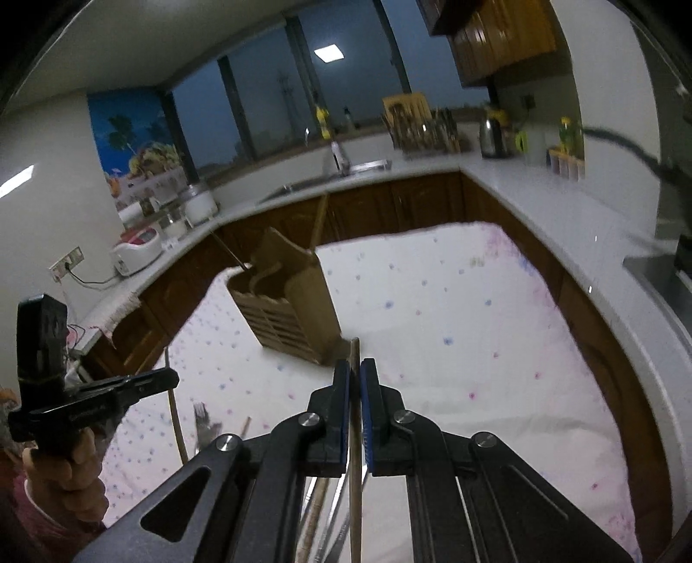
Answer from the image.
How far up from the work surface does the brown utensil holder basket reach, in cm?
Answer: It stands 16.0 centimeters high.
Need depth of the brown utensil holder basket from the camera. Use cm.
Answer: It's about 39.0 centimeters away.
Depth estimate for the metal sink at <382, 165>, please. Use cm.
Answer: Depth: 144.8 centimeters.
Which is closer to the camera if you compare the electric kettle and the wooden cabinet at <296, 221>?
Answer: Going with the electric kettle.
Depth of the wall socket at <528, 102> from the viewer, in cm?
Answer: It's 95.8 centimeters away.
